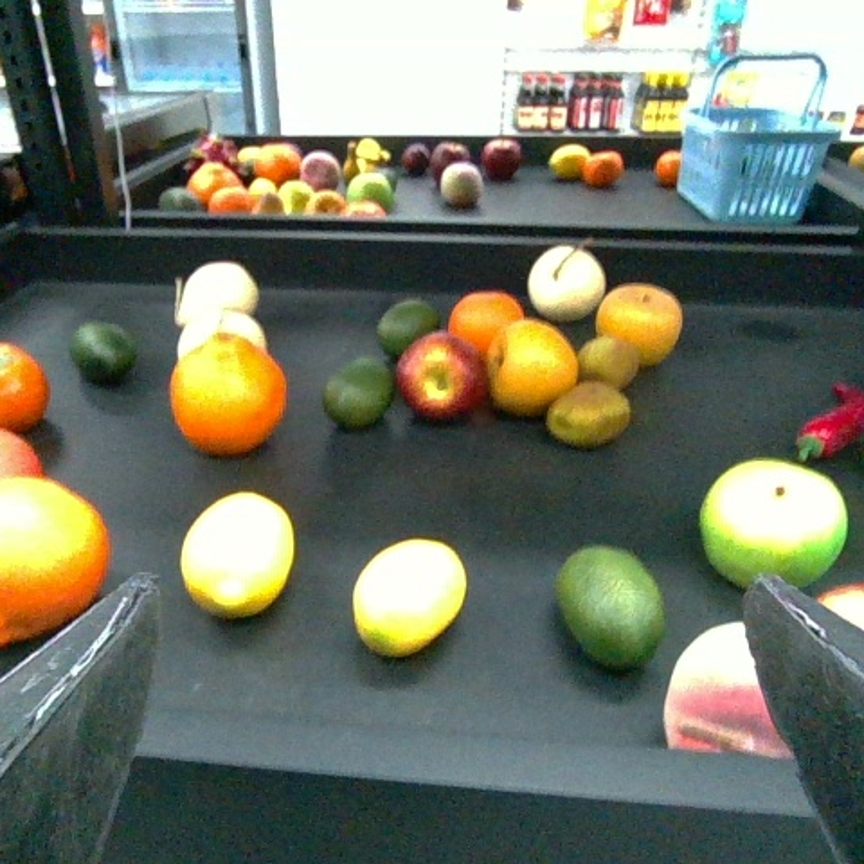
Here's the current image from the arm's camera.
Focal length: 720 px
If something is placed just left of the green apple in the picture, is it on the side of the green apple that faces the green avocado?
Yes.
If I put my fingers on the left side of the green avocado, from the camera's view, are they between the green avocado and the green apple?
No.
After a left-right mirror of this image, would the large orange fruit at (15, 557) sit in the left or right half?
Right.
